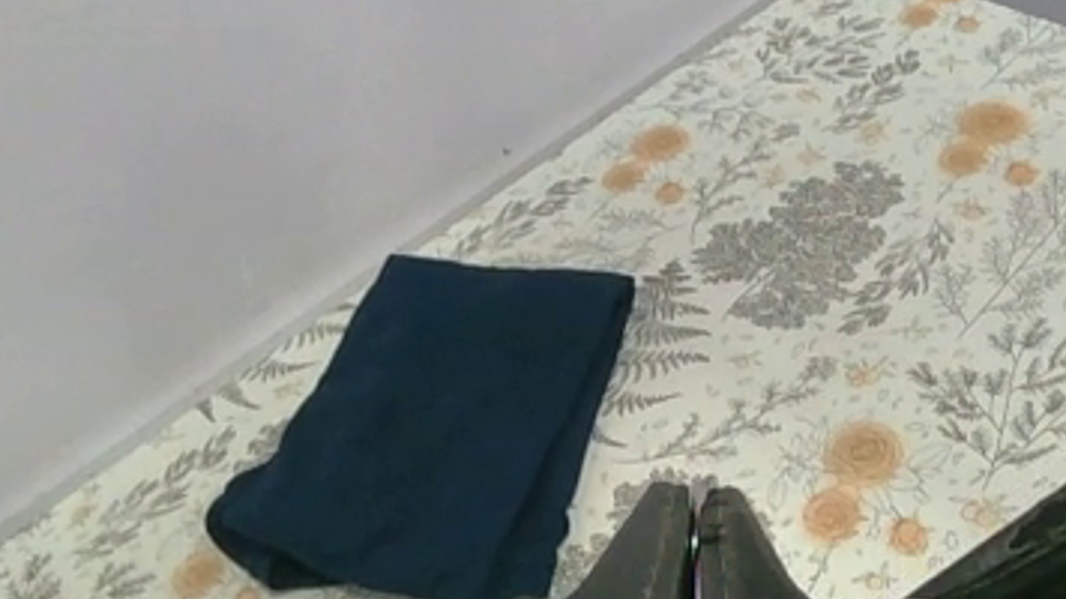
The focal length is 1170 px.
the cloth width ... 15 cm.
